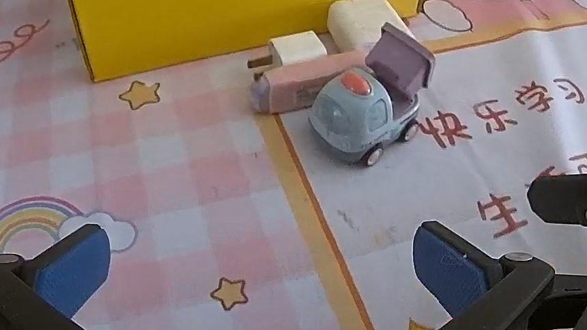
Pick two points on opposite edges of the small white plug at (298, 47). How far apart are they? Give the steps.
Actual size ≈ 3.2 cm
Edges: (271, 53), (322, 42)
Apparent size = √((322 − 271)² + (53 − 42)²) = 52 px
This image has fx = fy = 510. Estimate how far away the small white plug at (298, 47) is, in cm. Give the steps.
Depth = focal length × actual size / apparent size = 510 × 3.2 / 52 = 31.4 cm
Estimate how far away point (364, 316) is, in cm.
20.3
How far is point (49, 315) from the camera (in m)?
0.07
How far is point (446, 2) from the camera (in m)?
0.38
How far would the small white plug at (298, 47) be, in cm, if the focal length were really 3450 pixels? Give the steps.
Depth = focal length × actual size / apparent size = 3450 × 3.2 / 52 = 212.3 cm
